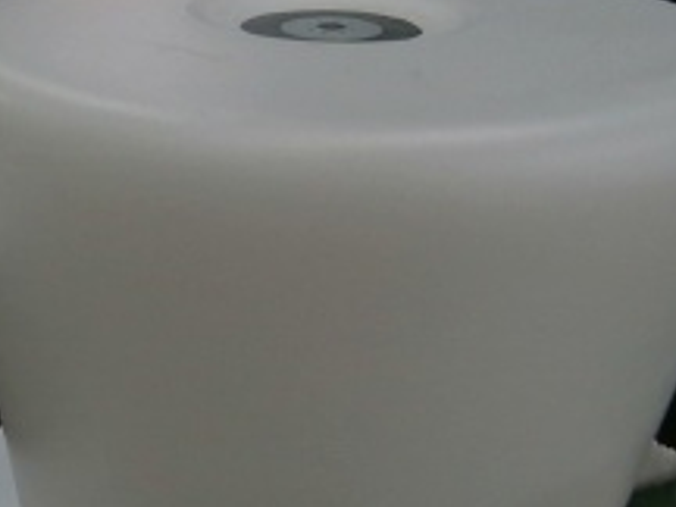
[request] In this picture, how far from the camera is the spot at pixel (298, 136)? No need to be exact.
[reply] 4 centimetres
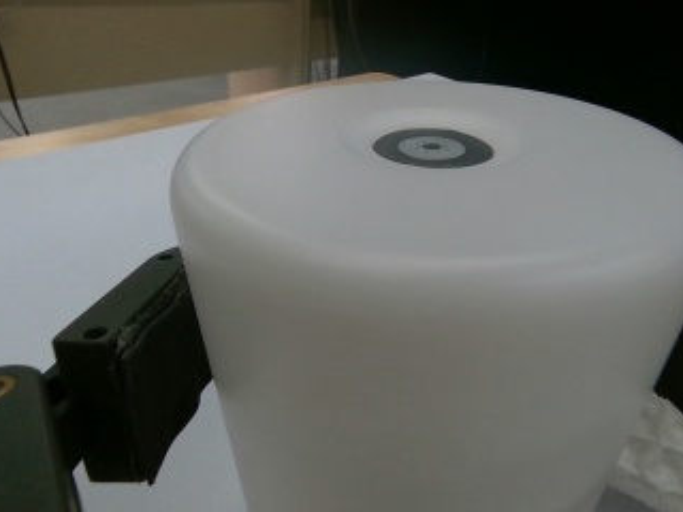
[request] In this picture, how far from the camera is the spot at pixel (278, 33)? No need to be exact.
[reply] 173 centimetres
